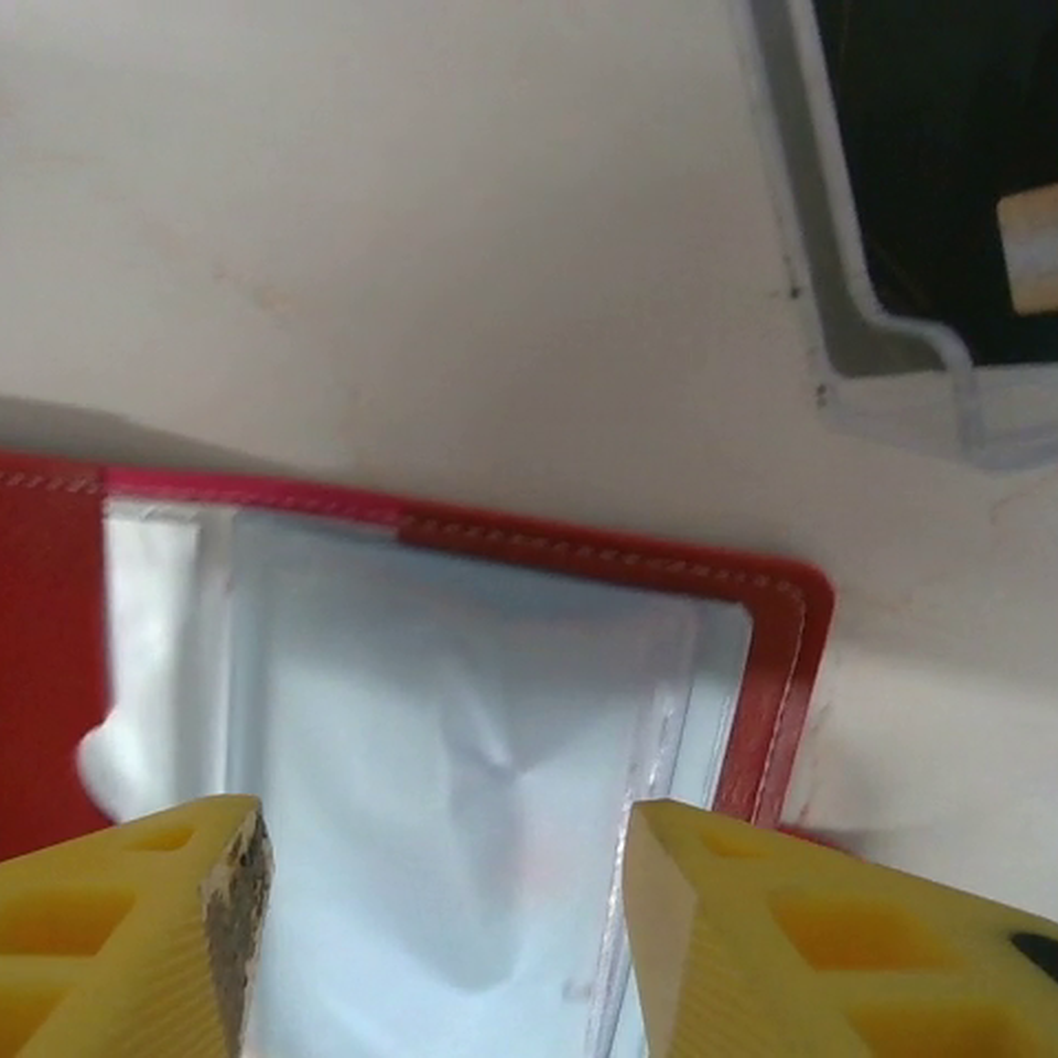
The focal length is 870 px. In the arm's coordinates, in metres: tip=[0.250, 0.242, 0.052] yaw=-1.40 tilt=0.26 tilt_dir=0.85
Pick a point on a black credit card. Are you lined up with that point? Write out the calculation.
Black credit card: at (968, 135)
Going straight down, the gripper lands at: (484, 699)
Offset right in the image ~ 0.047 m
Offset up in the image ~ 0.071 m
Image right, in the arm's axes = (cos(yaw), sin(yaw)) = (cos(-1.40), sin(-1.40)) = (0.170, -0.985)
Image up, in the arm's axes = (-sin(yaw), cos(yaw)) = (0.985, 0.170)
Move = offset right * image right + offset up * image up = 0.047 * (0.170, -0.985) + 0.071 * (0.985, 0.170) = (0.078, -0.034) m
New position = tip + move = (0.250, 0.242) + (0.078, -0.034) = (0.328, 0.208) m
Length of the move = sqrt(0.078**2 + (-0.034)**2) = 0.085 m
Lined up (within 0.02 m)? 0.085 >= 0.02, so no
